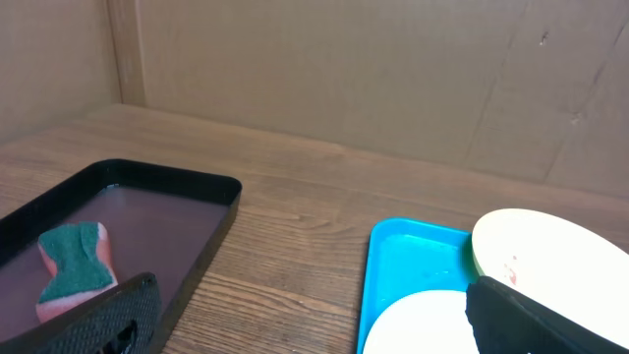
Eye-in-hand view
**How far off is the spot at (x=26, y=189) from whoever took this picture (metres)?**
0.390

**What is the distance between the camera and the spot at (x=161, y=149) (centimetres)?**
52.0

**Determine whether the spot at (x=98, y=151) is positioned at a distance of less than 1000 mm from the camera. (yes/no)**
yes

